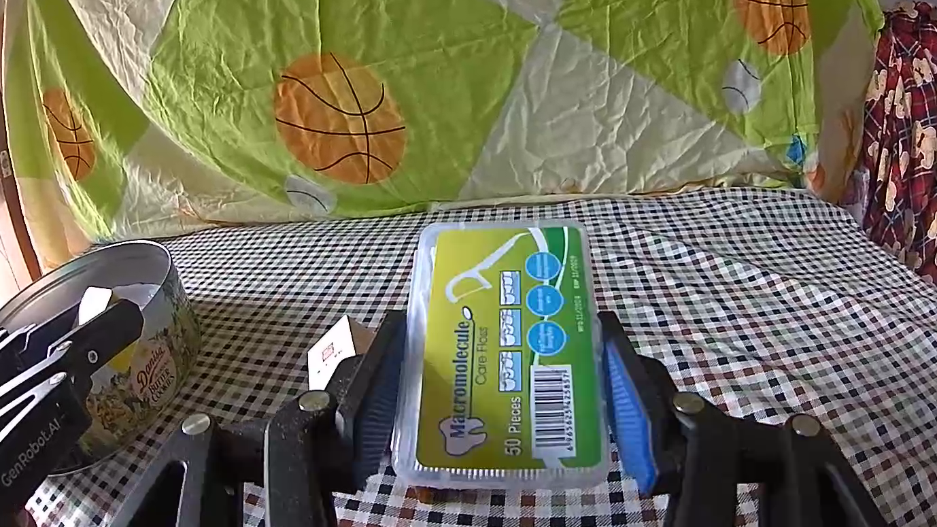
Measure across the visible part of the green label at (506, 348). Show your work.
True span ≈ 4.1 cm
Edge pixels: (424, 351), (593, 346)
Apparent span = √((593 − 424)² + (351 − 346)²) = 169 px
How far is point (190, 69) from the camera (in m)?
0.39
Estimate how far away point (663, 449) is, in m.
0.06
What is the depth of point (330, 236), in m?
0.45
